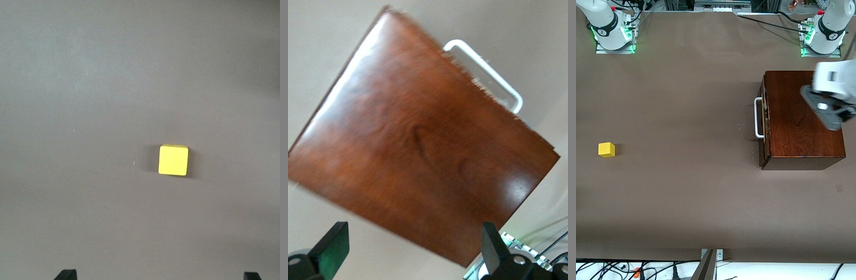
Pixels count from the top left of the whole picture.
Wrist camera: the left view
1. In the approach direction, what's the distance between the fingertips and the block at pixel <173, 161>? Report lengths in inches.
13.4 inches
